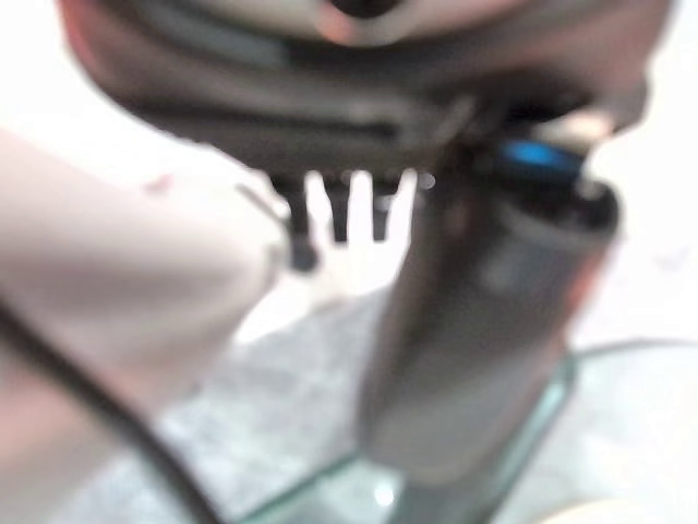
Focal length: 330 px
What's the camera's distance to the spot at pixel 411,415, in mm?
I'd say 78 mm.
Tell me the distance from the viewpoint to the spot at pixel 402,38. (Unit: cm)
3.9 cm from the camera.
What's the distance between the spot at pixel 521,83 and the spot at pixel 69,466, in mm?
~110 mm
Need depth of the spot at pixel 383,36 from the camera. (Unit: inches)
The spot at pixel 383,36 sits about 1.5 in away.
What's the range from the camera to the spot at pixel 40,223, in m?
Its depth is about 0.068 m.
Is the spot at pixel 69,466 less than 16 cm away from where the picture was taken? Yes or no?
Yes.
